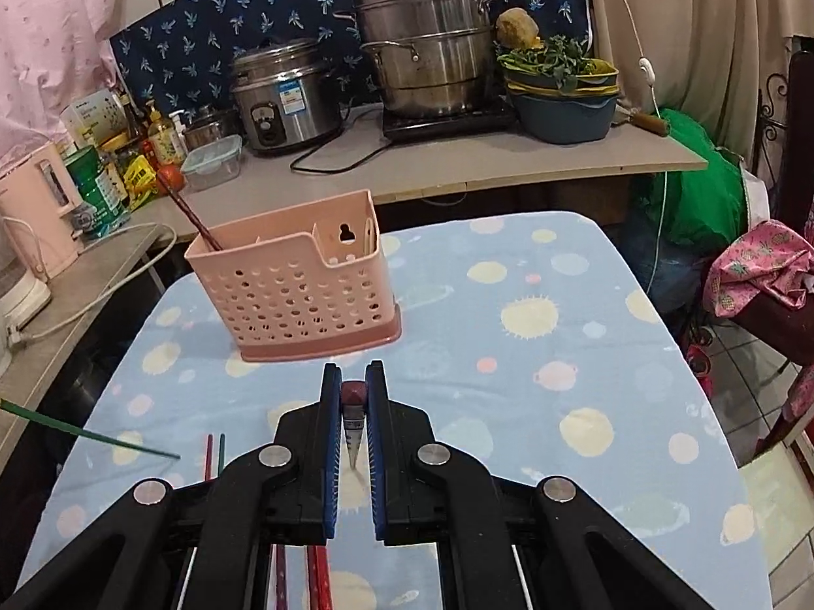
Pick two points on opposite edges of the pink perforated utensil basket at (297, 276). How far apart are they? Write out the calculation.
True size ≈ 16.1 cm
Edge pixels: (275, 210), (312, 359)
Apparent size = √((312 − 275)² + (359 − 210)²) = 154 px
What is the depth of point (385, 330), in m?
0.41
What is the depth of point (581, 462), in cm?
25.1
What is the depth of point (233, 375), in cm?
43.4
